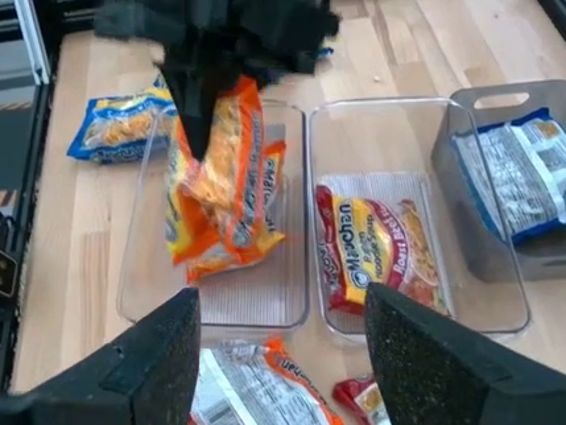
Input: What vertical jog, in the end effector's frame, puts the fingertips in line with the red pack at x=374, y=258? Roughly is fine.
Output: Down 11 cm
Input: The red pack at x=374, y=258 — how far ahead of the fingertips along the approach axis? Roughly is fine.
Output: 27 cm
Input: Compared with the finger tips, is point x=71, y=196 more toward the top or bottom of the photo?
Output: Top
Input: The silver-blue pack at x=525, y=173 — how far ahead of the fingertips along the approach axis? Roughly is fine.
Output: 33 cm
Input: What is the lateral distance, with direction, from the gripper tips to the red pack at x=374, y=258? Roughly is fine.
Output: Right 11 cm
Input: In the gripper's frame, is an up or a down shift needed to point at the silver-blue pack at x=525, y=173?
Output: Down
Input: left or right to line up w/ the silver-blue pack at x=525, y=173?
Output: Right
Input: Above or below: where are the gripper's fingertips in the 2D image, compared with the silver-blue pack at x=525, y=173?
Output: Below
